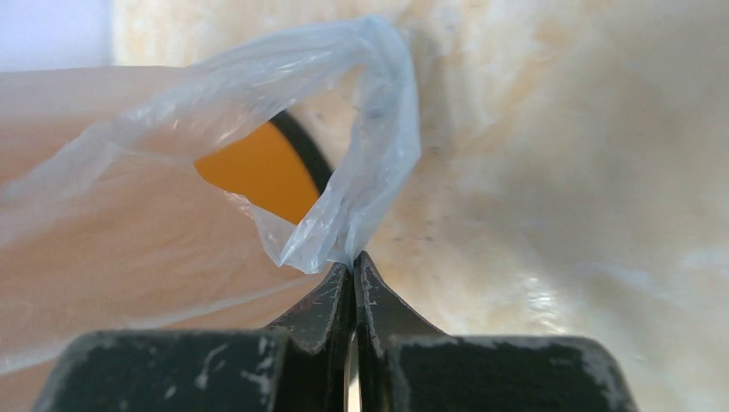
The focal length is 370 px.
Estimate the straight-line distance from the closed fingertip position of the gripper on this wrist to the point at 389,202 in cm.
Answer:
4.1

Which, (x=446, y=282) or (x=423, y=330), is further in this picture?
(x=446, y=282)

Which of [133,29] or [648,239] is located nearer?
[648,239]

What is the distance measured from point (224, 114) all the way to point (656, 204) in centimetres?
20.4

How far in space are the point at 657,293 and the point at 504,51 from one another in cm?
8.8

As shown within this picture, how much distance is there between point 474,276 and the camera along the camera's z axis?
0.154m

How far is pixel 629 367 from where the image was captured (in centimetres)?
11.6

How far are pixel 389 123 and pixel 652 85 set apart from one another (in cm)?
9.7

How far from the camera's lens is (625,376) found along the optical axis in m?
0.117

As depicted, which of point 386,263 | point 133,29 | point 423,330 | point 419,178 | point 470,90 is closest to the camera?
point 423,330

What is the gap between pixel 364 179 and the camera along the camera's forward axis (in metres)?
0.177

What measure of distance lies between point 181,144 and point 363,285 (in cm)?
16.0

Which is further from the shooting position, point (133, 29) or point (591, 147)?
point (133, 29)

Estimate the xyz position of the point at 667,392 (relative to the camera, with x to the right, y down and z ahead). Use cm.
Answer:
(9.0, 5.5, 10.9)

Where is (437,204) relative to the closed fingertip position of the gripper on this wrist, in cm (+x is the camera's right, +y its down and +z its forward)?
(3.5, -2.2, 1.2)

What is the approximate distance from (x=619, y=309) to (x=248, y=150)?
189mm

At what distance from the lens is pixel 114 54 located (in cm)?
59.5

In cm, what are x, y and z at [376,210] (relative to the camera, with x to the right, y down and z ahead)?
(0.6, 0.1, 17.9)

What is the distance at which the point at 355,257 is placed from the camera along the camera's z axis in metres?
0.139

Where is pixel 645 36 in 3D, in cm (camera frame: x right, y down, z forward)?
(7.3, -4.5, 9.5)

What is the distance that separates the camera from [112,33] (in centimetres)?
57.3

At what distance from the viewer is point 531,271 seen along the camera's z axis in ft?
0.440

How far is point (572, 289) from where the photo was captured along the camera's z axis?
4.90 inches

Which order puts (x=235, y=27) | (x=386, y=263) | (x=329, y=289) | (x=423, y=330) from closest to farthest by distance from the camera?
(x=423, y=330) < (x=329, y=289) < (x=386, y=263) < (x=235, y=27)

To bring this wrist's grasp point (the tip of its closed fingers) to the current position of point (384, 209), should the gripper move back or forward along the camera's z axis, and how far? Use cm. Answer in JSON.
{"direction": "forward", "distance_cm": 3.3}

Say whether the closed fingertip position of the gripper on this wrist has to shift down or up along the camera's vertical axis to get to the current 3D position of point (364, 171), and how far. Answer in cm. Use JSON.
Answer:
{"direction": "up", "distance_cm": 3.8}

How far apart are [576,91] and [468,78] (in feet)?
0.126
